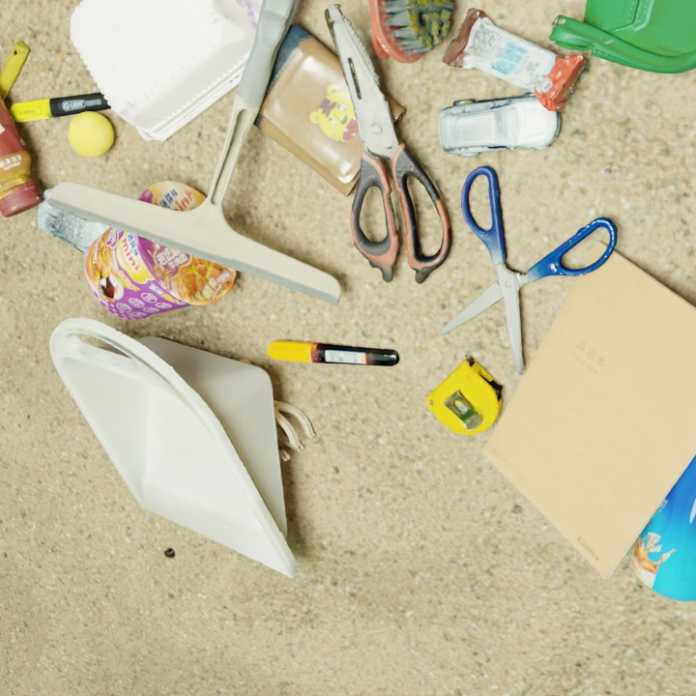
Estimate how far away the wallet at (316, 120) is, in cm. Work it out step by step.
Edges: (295, 23), (349, 194)
Real size across the view ≈ 14.4 cm
Apparent size = √((349 − 295)² + (194 − 23)²) = 179 px
Focal length ≈ 890 px
Distance from the camera = focal length × real size / apparent size = 890 × 14.4 / 179 = 71.6 cm
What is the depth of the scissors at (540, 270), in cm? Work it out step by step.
Edges: (583, 226), (519, 373)
Real size across the view ≈ 12.5 cm
Apparent size = √((583 − 519)² + (373 − 226)²) = 160 px
Distance from the camera = focal length × real size / apparent size = 890 × 12.5 / 160 = 69.5 cm
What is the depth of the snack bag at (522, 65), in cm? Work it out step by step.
Edges: (458, 34), (573, 86)
Real size across the view ≈ 9.1 cm
Apparent size = √((573 − 458)² + (86 − 34)²) = 126 px
Distance from the camera = focal length × real size / apparent size = 890 × 9.1 / 126 = 64.3 cm
